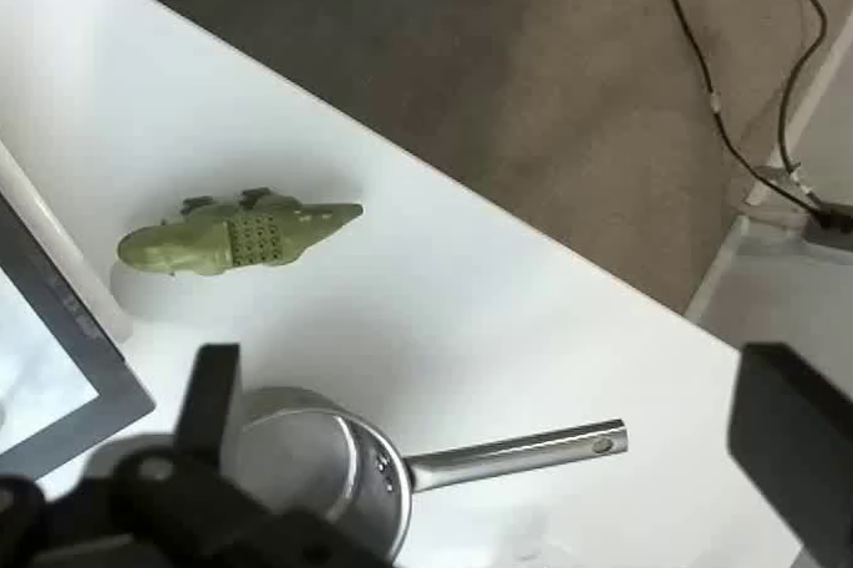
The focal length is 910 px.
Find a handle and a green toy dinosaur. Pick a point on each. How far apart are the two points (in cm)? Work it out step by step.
Handle: pixel (592, 441), depth ≈ 63.0 cm
Green toy dinosaur: pixel (254, 232), depth ≈ 57.9 cm
Difference in the image plane ≈ 27.0 cm
Depth difference = 63.0 − 57.9 = 5.1 cm
Straight-line distance = √(difference in the image plane² + depth difference²) = √(27.0² + 5.1²) = 27.5 cm
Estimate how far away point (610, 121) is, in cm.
147.4
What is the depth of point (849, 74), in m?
1.53
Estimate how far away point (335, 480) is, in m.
0.67
